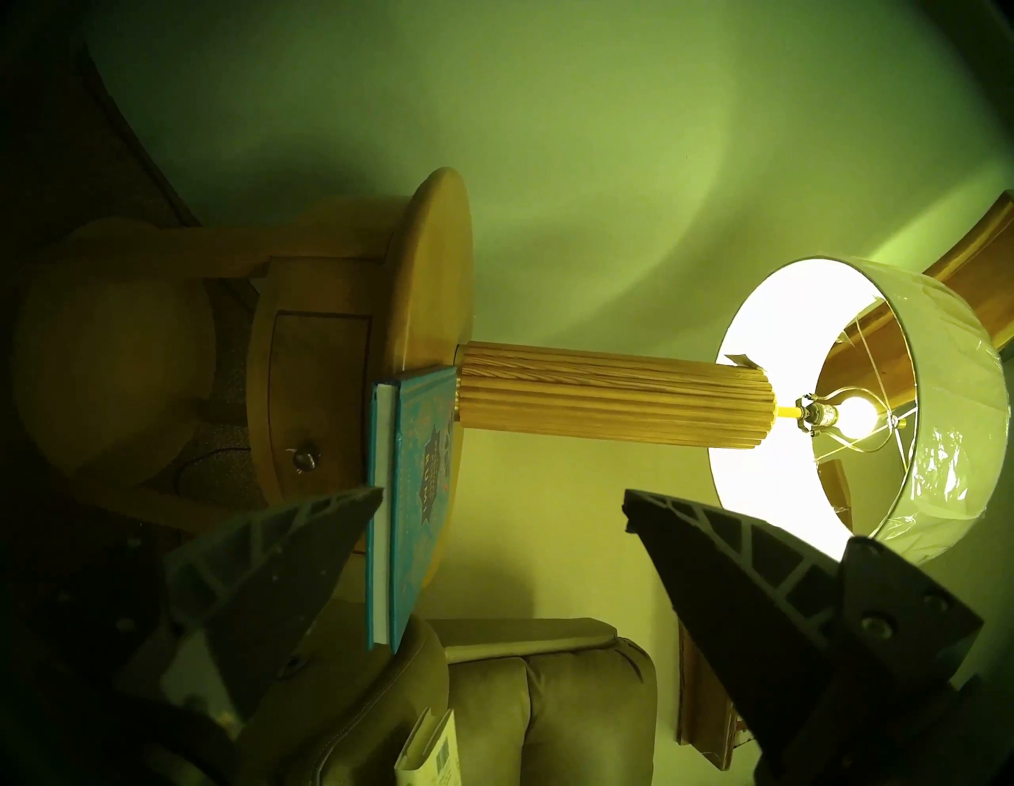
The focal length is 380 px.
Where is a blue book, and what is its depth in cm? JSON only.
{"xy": [413, 413], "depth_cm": 22.2}
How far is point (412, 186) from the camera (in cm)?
63.8
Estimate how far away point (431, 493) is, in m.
0.302
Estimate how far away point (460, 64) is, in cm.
44.3
